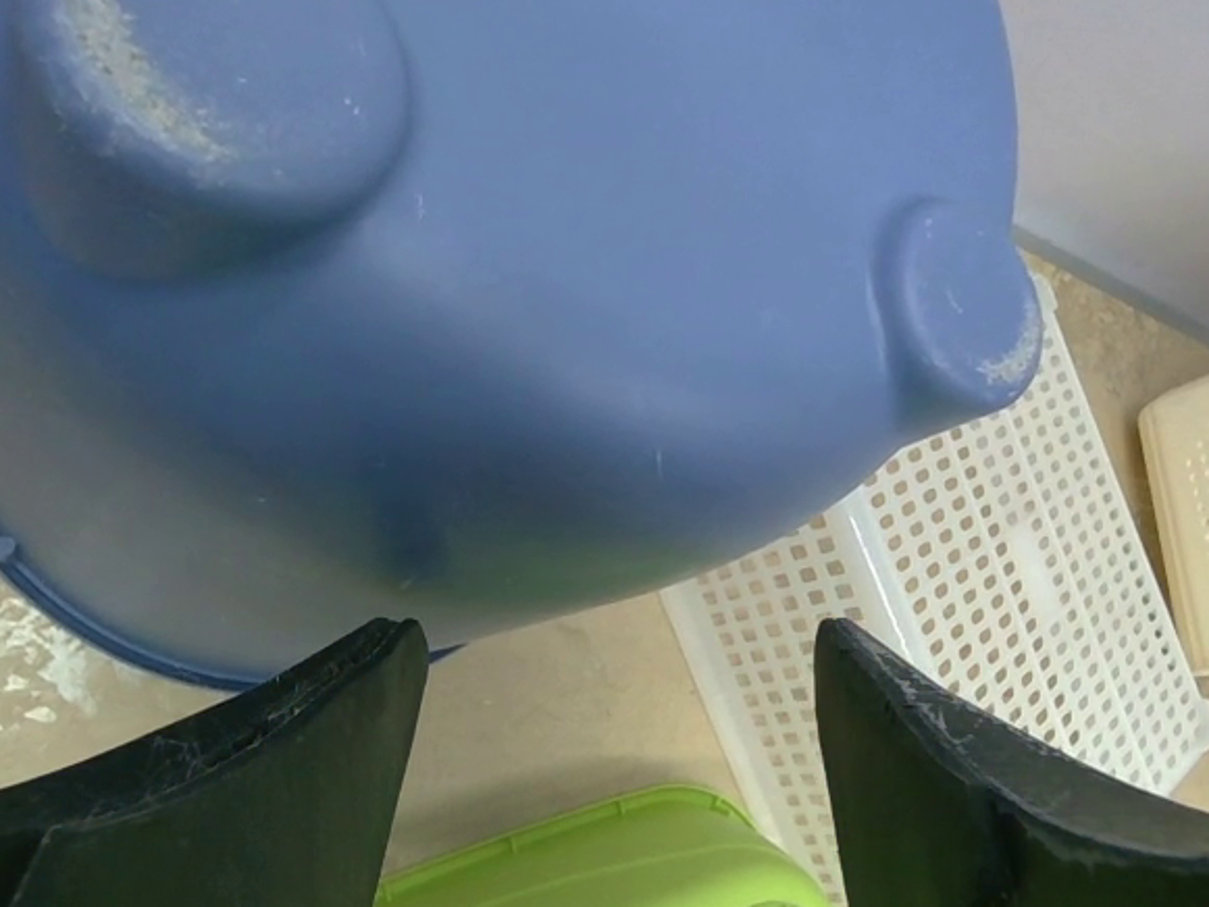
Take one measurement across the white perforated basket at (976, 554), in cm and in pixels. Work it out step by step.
Physical size ≈ 24.3 cm
Opposite edges: (700, 690), (1133, 524)
Apparent size = √((1133 − 700)² + (690 − 524)²) = 464 px
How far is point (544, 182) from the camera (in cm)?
11.0
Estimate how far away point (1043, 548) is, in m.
0.424
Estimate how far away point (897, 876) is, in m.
0.098
